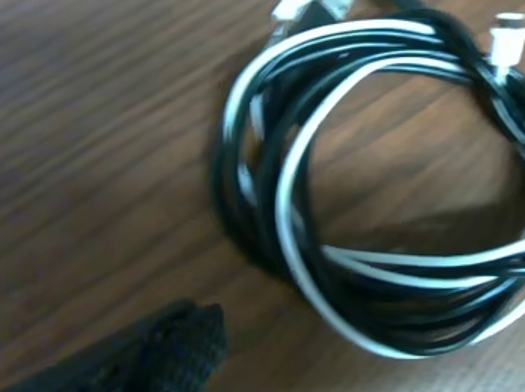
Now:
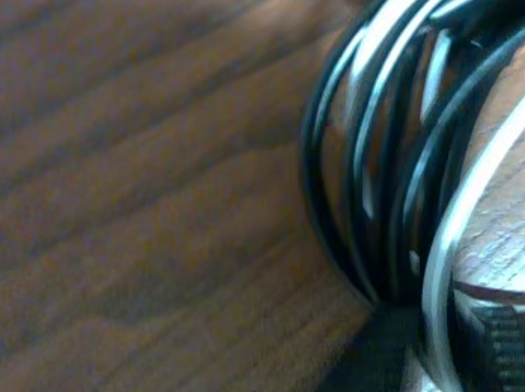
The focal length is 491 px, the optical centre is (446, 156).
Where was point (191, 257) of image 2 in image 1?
[244, 319]
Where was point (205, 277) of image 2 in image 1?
[253, 330]
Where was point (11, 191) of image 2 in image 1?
[136, 292]
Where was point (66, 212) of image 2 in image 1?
[168, 301]
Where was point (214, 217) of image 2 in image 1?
[256, 292]
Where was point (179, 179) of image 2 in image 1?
[234, 272]
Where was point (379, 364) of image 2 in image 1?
on the gripper
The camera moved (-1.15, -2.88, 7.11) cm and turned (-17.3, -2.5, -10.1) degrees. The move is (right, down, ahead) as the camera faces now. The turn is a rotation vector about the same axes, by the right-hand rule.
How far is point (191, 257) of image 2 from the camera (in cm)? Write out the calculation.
Same point in image 1: (244, 319)
Lens distortion: small
With the camera's turn undone = (244, 319) rotated by (17.3, 2.5, 10.1) degrees = (265, 131)
Shift in y = 131 - 257 = -126 px
Pixels from centre = 131 - 156 = -25 px
Depth = (focal length * move down - pixels from centre * move ahead) / shift = (491 * (-2.88) - (-25) * 7.11) / (-126) = (-1414.08 - (-177.75)) / (-126) = -1236.33 / (-126) = 9.8 cm
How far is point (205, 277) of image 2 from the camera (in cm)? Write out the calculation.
Same point in image 1: (253, 330)
Lens distortion: small
With the camera's turn undone = (253, 330) rotated by (17.3, 2.5, 10.1) degrees = (273, 142)
Shift in y = 142 - 277 = -135 px
Pixels from centre = 142 - 156 = -14 px
Depth = (focal length * move down - pixels from centre * move ahead) / shift = (491 * (-2.88) - (-14) * 7.11) / (-135) = (-1414.08 - (-99.54)) / (-135) = -1314.54 / (-135) = 9.7 cm
